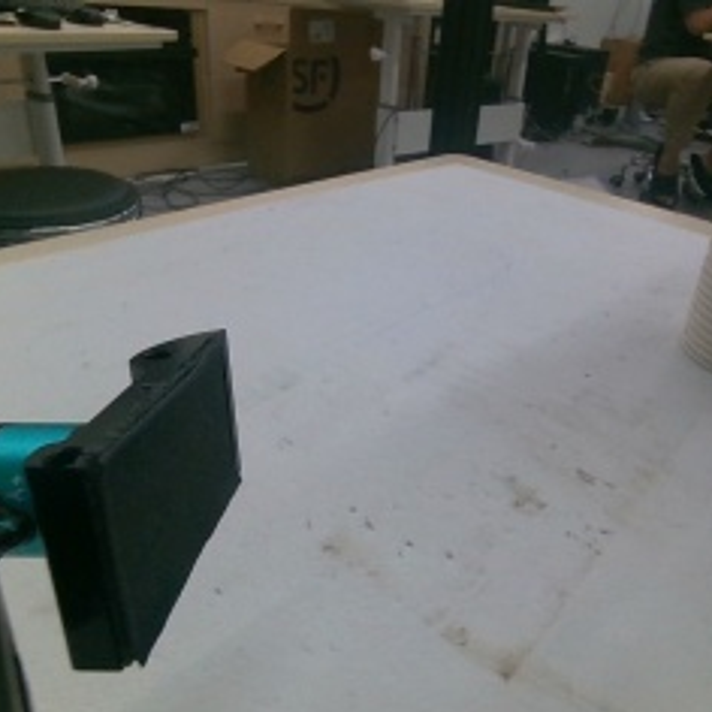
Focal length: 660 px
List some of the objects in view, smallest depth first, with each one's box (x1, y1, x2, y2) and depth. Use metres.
- brown cardboard box: [226, 6, 380, 184], 2.418 m
- brown cardboard box: [600, 39, 640, 109], 3.498 m

